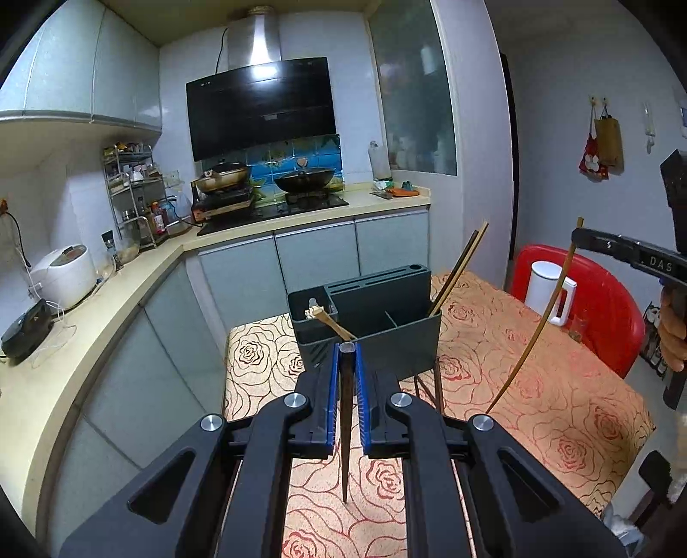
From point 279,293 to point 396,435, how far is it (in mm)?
1229

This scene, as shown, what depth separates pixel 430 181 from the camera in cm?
117.1

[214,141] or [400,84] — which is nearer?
[400,84]

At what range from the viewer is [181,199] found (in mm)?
1323

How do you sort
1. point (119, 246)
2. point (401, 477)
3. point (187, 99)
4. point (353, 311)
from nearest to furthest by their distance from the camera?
point (401, 477), point (353, 311), point (119, 246), point (187, 99)

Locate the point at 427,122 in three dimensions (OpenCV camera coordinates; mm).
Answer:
(397, -764, 1029)

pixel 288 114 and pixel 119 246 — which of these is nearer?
pixel 119 246

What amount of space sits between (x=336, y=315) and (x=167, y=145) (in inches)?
66.97

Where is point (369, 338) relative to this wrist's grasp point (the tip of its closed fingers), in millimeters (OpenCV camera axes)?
(35, 36, 214)

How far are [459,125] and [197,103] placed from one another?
138.0 centimetres

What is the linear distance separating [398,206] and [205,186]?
0.959 m

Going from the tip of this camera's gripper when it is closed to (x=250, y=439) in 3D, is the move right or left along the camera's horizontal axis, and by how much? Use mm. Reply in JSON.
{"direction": "left", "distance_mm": 24}

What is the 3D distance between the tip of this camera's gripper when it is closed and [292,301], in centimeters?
25.3

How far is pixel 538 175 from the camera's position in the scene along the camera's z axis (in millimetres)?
1661

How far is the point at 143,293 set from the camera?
0.662m

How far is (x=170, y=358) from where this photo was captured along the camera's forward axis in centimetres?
76.8

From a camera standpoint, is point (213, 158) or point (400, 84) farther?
point (213, 158)

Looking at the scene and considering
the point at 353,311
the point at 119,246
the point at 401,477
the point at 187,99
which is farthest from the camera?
the point at 187,99

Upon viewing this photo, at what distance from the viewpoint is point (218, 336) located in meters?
1.273

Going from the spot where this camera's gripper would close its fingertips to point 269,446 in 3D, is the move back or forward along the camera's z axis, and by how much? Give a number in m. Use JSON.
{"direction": "back", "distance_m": 0.075}

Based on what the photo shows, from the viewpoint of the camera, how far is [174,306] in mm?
894

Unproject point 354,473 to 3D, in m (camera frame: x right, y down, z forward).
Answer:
(0.014, 0.238, 0.272)

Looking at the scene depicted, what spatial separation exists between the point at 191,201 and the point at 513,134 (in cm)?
257.9

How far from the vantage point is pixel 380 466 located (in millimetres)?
276

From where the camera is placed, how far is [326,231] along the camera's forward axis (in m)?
1.170

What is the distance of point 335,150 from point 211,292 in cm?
112.5

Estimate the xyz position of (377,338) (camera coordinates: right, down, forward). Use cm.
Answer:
(4.6, 7.3, 34.9)
